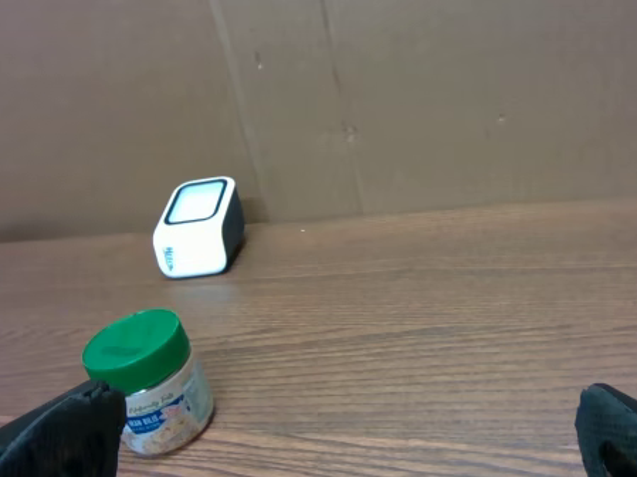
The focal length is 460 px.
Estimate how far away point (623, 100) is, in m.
0.523
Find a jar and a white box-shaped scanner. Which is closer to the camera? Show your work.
Jar: pixel (141, 358), depth ≈ 29.4 cm
White box-shaped scanner: pixel (197, 237), depth ≈ 54.9 cm
Comparison: 29.4 < 54.9
Closer: jar
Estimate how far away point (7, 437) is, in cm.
6.8
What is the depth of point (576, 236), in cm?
50.4
